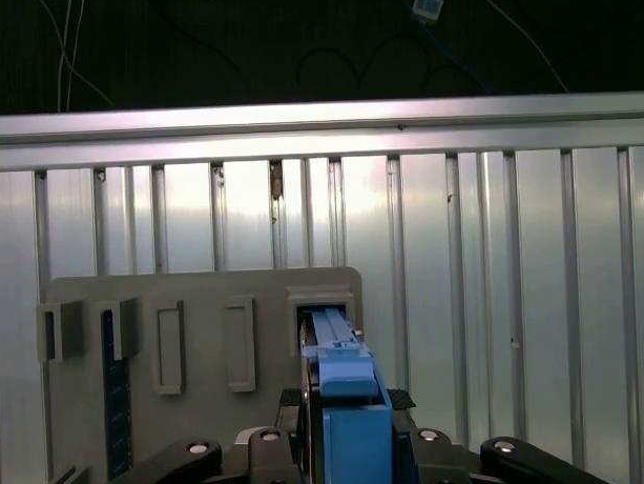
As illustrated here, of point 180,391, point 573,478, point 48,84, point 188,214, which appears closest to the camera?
point 573,478

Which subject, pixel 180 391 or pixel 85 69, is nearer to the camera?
pixel 180 391

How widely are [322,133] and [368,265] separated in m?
0.095

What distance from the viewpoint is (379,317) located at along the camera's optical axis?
28.2 centimetres

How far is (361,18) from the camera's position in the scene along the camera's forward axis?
1112 mm

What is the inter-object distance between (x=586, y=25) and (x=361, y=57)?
62.3 cm

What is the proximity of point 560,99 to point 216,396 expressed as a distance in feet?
0.997

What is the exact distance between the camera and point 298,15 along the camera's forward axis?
3.634 feet

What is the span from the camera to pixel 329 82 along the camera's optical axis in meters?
1.109

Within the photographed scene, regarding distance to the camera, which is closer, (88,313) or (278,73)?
(88,313)

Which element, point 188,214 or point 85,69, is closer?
point 188,214

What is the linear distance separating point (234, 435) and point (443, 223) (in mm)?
197

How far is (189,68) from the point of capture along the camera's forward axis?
3.616 feet

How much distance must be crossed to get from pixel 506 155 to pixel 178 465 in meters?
0.275

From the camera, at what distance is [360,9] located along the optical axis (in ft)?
3.647

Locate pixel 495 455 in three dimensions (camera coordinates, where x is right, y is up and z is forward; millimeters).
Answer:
(46, -56, 109)

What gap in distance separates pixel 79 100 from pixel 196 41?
1.155 ft

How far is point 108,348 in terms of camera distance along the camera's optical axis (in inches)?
9.68

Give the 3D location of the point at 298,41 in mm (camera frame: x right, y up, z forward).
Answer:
(-62, 532, 1108)

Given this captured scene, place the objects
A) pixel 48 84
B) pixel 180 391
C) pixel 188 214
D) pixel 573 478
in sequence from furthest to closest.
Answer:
pixel 48 84
pixel 188 214
pixel 180 391
pixel 573 478

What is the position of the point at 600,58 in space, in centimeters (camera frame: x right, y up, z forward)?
(75.8, 50.0, 113.9)

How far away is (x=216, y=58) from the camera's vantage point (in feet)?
3.620

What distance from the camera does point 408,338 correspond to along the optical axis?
0.928 feet
